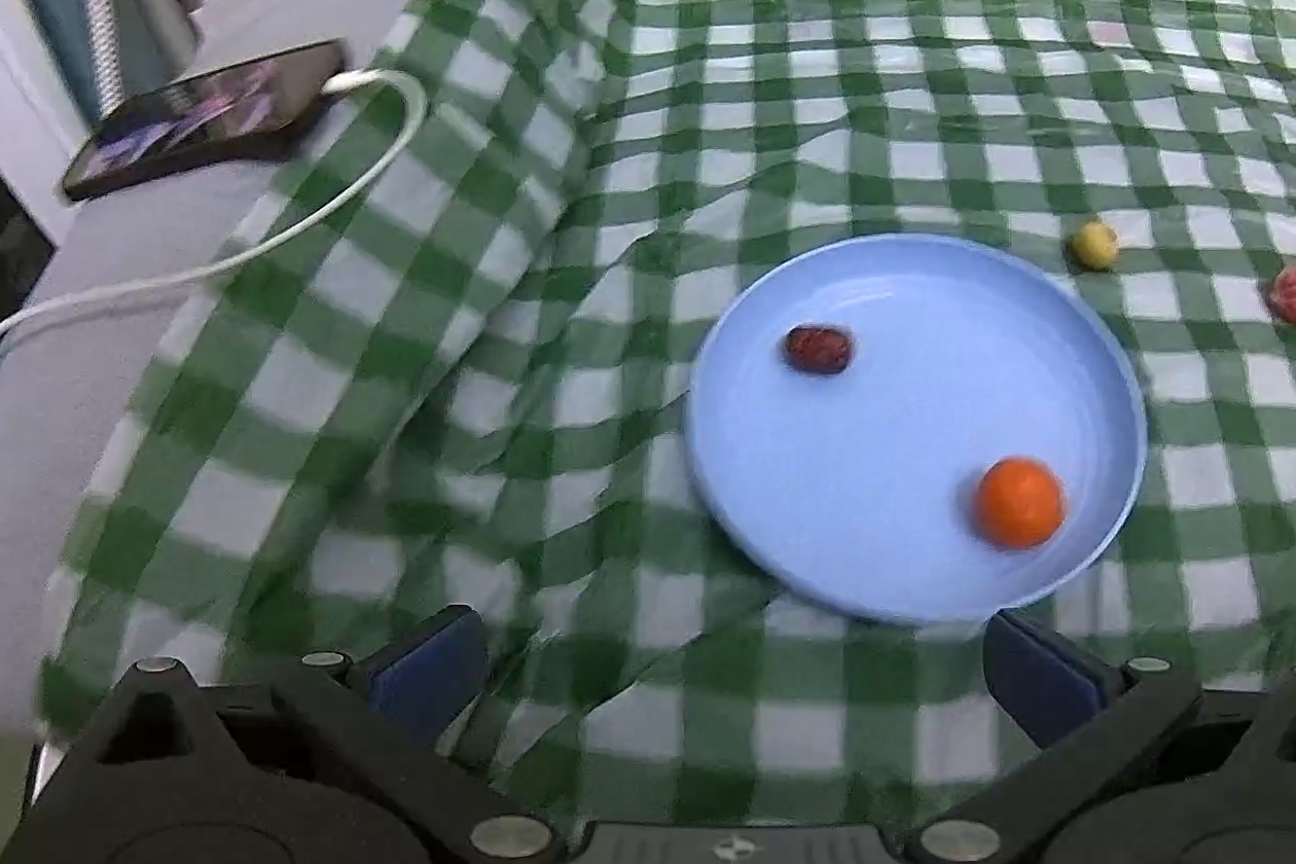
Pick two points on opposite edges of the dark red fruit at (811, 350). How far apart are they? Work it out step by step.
Physical span ≈ 3.2 cm
Edge pixels: (783, 350), (853, 350)
Span in pixels = 853 − 783 = 70 px
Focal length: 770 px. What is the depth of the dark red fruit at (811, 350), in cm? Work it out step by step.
Depth = focal length × physical span / span in pixels = 770 × 3.2 / 70 = 35.2 cm
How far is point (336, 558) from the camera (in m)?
0.227
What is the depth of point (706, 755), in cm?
24.9
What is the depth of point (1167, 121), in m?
0.437
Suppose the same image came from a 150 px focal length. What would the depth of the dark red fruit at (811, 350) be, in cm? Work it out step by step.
Depth = focal length × physical span / span in pixels = 150 × 3.2 / 70 = 6.9 cm
